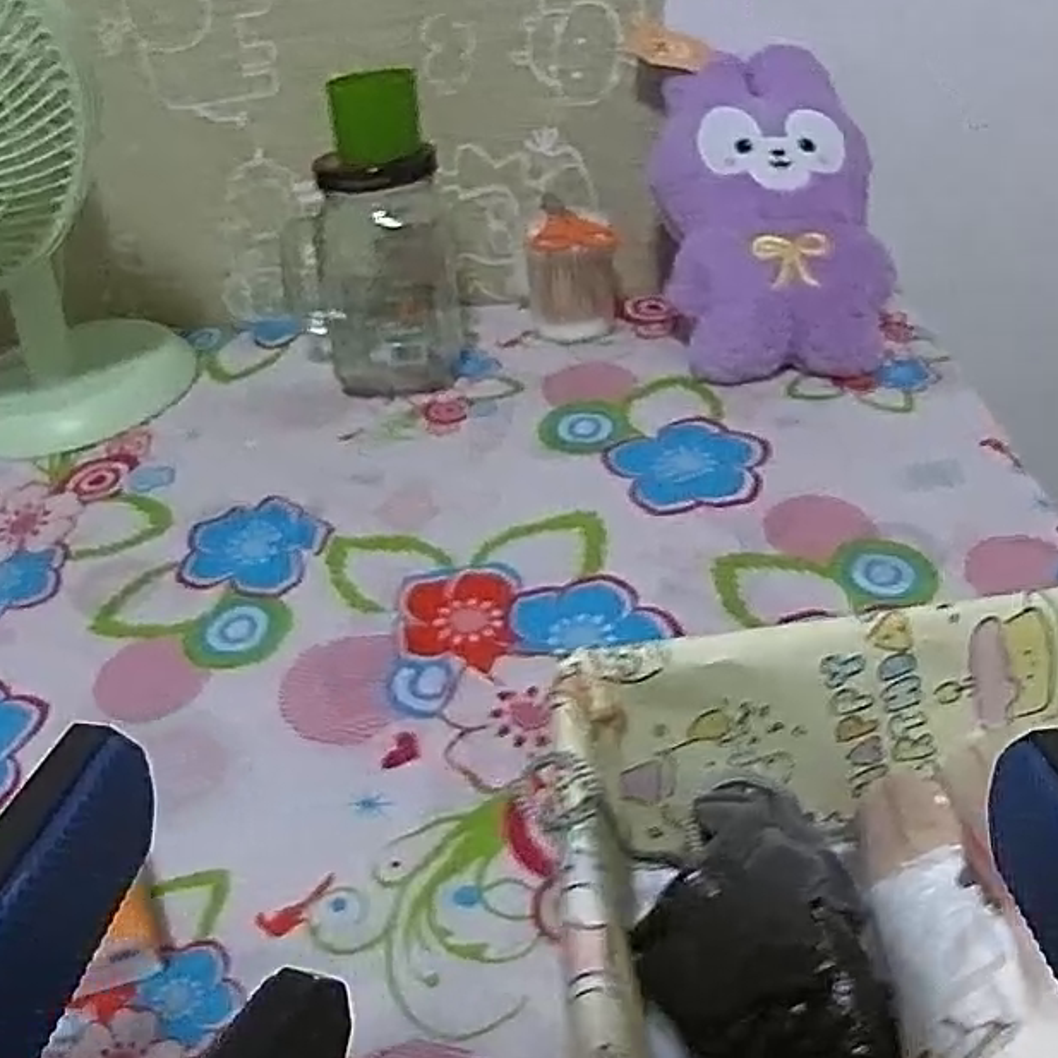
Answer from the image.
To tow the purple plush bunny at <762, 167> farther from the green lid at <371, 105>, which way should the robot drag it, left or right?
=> right
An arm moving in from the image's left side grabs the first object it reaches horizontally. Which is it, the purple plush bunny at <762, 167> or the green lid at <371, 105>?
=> the green lid
